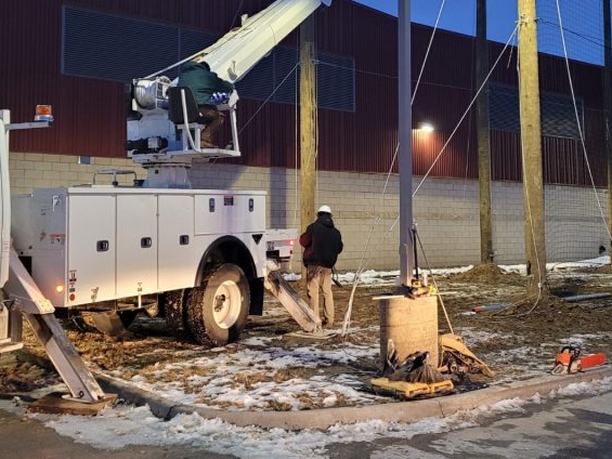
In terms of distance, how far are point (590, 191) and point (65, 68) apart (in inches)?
941

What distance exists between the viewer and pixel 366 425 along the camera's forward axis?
698cm

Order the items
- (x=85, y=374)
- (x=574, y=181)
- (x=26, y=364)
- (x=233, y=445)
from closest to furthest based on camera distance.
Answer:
(x=233, y=445), (x=85, y=374), (x=26, y=364), (x=574, y=181)

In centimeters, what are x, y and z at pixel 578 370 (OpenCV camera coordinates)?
(308, 159, 877)

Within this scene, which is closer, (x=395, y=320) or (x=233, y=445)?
(x=233, y=445)

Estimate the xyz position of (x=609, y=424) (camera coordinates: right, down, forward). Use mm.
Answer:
(2729, 1753, 7018)

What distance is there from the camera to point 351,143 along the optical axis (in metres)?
25.1

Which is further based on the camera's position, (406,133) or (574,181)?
(574,181)

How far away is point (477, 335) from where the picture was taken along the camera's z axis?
12.0 meters

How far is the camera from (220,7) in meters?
21.2

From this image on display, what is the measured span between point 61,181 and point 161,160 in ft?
25.4

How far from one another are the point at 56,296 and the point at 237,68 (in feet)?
18.5

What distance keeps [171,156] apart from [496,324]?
6.05 metres

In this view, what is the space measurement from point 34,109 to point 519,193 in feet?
63.9

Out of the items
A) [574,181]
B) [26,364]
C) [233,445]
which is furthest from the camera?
[574,181]

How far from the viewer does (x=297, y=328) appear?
1290 cm

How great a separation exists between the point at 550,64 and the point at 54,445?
30.2 m

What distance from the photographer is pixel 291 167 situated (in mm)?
22968

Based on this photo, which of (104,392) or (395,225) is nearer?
(104,392)

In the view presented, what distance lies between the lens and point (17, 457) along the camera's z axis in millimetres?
6295

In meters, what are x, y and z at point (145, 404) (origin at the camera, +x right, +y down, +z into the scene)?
(-1.54, 1.68, 7.77)

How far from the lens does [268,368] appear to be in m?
9.30

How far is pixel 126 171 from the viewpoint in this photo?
10.8m
